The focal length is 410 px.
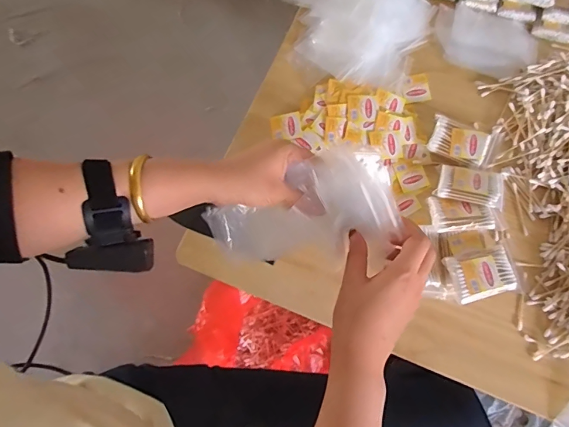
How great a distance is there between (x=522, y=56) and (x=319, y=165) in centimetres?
36.2

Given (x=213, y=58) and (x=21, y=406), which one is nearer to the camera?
(x=21, y=406)

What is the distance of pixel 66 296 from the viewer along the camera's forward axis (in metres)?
0.999

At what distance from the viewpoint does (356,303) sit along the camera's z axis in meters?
0.349

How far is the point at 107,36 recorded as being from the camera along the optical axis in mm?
1189

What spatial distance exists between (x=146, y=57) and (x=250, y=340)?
2.757ft

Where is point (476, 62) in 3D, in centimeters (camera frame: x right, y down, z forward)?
(27.3, -21.4, 53.4)

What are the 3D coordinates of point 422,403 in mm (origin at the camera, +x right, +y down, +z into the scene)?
(178, 240, 521)

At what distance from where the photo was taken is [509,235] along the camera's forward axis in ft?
1.610

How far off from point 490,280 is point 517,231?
0.093 m

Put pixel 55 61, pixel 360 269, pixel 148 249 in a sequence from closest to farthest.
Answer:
pixel 360 269
pixel 148 249
pixel 55 61

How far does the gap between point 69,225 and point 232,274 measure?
7.73 inches

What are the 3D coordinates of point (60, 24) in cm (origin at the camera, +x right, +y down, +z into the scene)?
(-62.1, -53.6, 120.0)

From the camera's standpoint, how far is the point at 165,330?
3.460ft

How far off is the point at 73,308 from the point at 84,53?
2.274ft

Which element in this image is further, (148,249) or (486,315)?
(486,315)

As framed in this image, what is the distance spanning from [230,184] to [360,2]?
34.3 centimetres

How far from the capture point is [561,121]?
0.486 metres

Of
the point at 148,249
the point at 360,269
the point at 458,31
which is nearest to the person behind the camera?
the point at 360,269

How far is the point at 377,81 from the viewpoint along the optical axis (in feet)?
1.783

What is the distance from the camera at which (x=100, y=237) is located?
1.310ft

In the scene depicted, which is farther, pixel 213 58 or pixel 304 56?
pixel 213 58

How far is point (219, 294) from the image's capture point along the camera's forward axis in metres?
0.782
